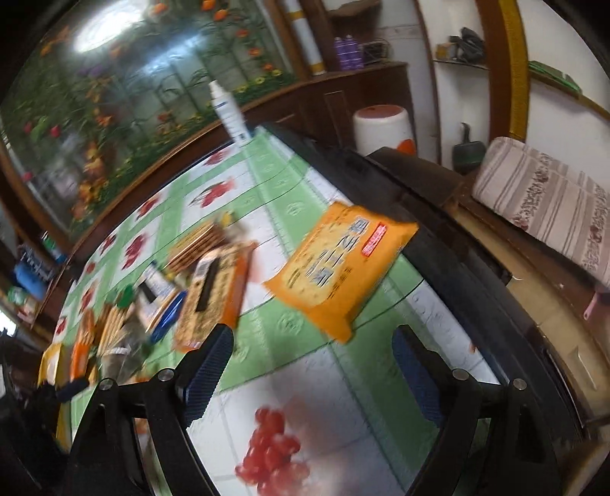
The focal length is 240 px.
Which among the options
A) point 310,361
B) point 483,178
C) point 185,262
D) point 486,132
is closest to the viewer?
point 310,361

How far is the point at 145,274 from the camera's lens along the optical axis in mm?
253

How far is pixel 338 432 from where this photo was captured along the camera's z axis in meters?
0.114

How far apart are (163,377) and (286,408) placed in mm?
94

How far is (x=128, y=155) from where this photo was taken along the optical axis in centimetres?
89.5

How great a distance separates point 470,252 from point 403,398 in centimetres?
12.7

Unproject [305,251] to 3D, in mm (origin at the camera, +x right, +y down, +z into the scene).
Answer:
(-4, -9, 180)

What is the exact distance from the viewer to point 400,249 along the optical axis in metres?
0.153

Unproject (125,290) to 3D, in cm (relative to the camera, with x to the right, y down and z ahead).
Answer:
(-22.5, 3.3, 21.8)

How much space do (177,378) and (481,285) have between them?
0.605 feet

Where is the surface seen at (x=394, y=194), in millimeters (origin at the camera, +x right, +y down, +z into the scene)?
(85, -69, 220)

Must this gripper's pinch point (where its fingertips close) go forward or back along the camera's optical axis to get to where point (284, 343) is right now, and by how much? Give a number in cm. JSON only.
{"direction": "forward", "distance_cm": 3.5}

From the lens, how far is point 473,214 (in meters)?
0.636

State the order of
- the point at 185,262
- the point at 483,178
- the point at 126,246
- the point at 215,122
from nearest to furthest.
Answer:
the point at 185,262 → the point at 126,246 → the point at 483,178 → the point at 215,122

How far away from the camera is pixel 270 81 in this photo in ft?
3.156

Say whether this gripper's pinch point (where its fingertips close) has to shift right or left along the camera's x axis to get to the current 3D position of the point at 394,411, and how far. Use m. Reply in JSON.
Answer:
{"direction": "right", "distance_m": 0.048}

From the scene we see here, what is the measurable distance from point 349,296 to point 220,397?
0.124m

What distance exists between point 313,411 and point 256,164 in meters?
0.374

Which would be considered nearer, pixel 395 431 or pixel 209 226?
pixel 395 431

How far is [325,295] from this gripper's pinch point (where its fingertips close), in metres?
0.030

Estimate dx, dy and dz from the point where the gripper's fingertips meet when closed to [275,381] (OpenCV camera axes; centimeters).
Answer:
(-2.5, 4.5, 1.8)

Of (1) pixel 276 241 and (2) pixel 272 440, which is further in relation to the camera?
(1) pixel 276 241

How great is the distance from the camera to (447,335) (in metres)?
0.125

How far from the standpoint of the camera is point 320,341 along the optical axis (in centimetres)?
15.6

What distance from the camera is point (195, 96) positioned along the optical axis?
89.2cm

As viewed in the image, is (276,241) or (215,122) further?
(215,122)

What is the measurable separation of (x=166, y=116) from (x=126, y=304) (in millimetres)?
1195
